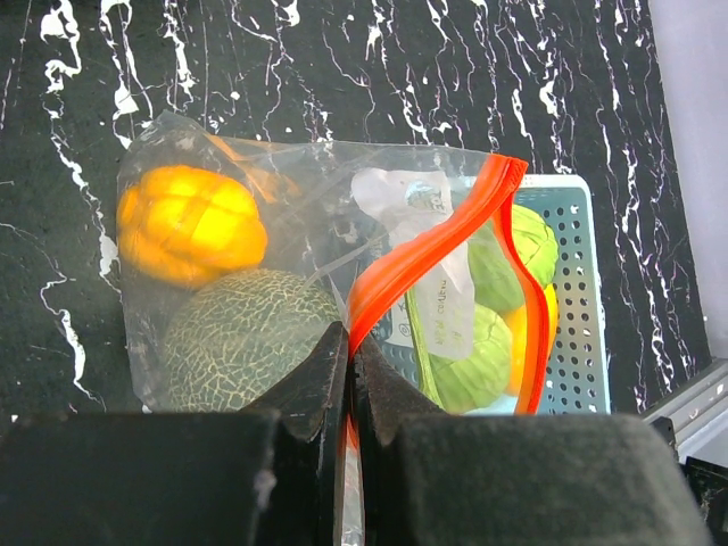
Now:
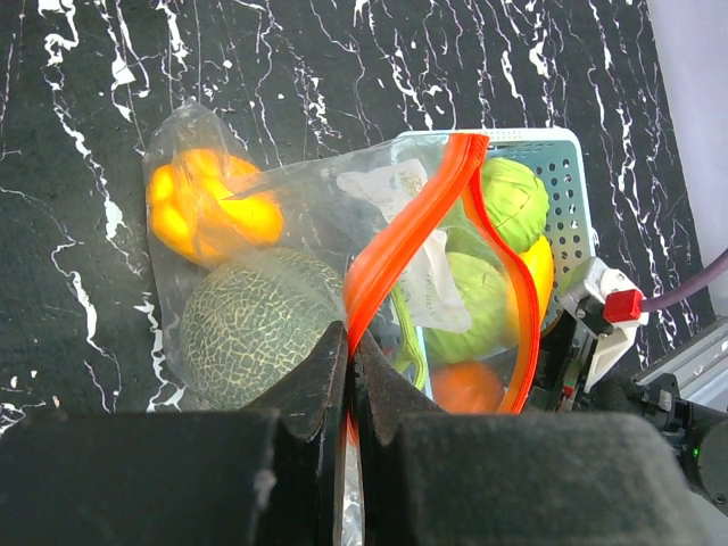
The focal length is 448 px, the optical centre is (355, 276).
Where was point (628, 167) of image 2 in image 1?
[632, 209]
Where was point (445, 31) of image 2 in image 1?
[457, 67]
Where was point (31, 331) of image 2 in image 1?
[14, 373]
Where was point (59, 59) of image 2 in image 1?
[60, 86]
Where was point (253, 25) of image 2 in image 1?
[263, 56]
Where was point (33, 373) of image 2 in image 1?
[14, 418]
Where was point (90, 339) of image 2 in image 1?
[77, 381]
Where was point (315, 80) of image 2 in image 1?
[324, 114]
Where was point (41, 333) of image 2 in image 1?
[25, 375]
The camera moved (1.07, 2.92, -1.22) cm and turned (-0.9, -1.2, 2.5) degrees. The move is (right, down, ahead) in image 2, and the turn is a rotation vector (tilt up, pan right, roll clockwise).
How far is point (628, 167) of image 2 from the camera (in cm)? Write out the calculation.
Same point in image 1: (632, 209)
Lens distortion: small
With the camera's turn undone = (632, 209) rotated by (0.9, 1.2, -2.5) degrees = (643, 188)
Shift in y = 188 - 167 = 21 px
Pixels from centre = 188 - 276 = -88 px
Depth = (focal length * move down - pixels from centre * move ahead) / shift = (448 * 2.92 - (-88) * (-1.22)) / 21 = (1308.16 - 107.36) / 21 = 1200.8 / 21 = 57.2 cm
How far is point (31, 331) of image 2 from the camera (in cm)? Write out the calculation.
Same point in image 1: (14, 373)
Lens distortion: small
With the camera's turn undone = (14, 373) rotated by (0.9, 1.2, -2.5) degrees = (34, 379)
Shift in y = 379 - 331 = 48 px
Pixels from centre = 379 - 276 = 103 px
Depth = (focal length * move down - pixels from centre * move ahead) / shift = (448 * 2.92 - 103 * (-1.22)) / 48 = (1308.16 - (-125.66)) / 48 = 1433.82 / 48 = 29.9 cm
